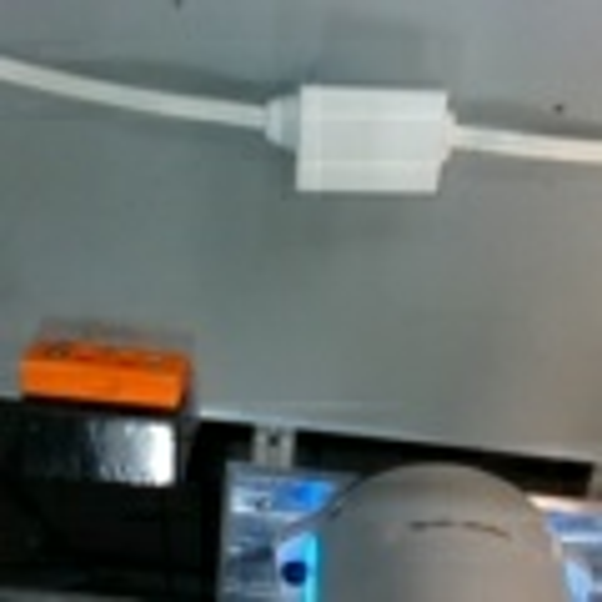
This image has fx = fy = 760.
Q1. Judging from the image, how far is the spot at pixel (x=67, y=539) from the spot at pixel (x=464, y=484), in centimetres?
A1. Around 105.5 centimetres, point to point.

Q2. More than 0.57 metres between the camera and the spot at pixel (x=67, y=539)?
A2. yes

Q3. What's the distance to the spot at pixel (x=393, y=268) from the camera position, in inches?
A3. Looks like 10.6 inches.

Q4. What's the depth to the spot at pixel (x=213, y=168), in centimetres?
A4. About 25.7 centimetres from the camera.

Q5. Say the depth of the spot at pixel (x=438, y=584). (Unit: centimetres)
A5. Its depth is about 36.8 centimetres.

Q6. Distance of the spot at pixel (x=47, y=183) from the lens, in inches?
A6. It's about 10.4 inches away.

